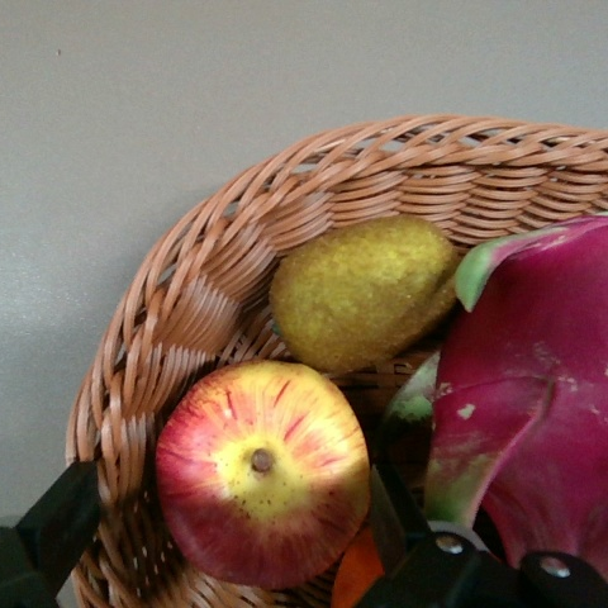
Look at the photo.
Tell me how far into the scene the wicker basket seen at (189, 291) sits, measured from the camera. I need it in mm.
It's 156 millimetres away.
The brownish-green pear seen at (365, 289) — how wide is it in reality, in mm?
It measures about 66 millimetres.
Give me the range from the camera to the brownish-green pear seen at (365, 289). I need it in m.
The depth is 0.156 metres.
